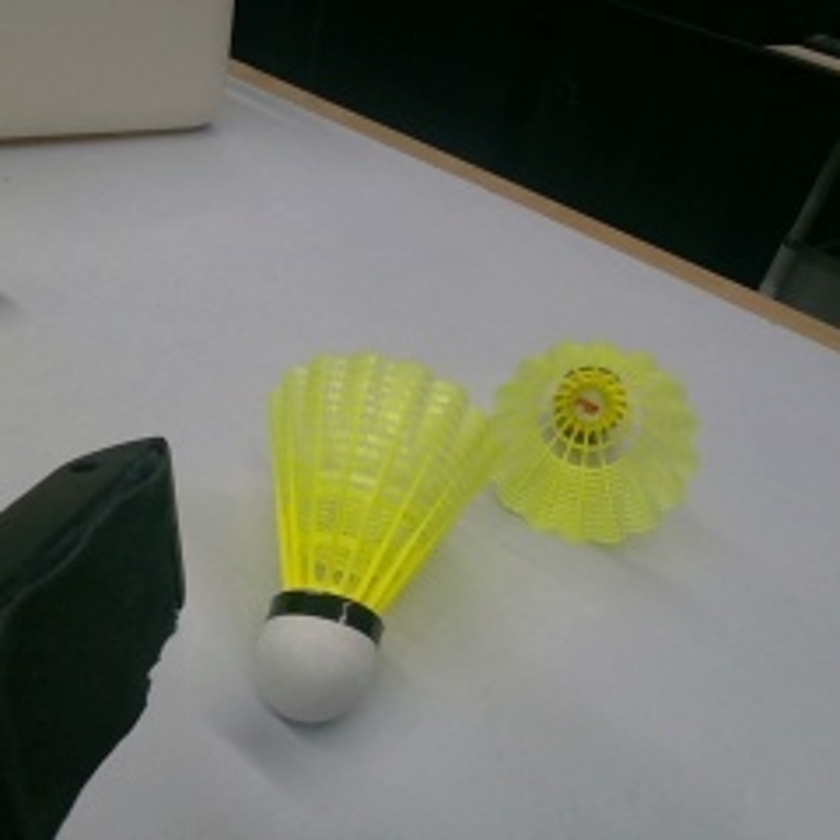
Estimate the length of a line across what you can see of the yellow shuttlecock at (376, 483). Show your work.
Physical size: about 7.8 cm
Endpoints: (365, 687), (384, 359)
Size in the image = sqrt((384 - 365)^2 + (687 - 359)^2) = 329 px
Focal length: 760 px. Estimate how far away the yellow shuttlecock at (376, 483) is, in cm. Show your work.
Distance from the camera = focal length * physical size / size in the image = 760 * 7.8 / 329 = 18.0 cm
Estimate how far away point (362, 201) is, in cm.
44.0
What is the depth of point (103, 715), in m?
0.072
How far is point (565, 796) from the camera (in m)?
0.173
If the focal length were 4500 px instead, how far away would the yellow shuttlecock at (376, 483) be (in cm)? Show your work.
Distance from the camera = focal length * physical size / size in the image = 4500 * 7.8 / 329 = 106.7 cm
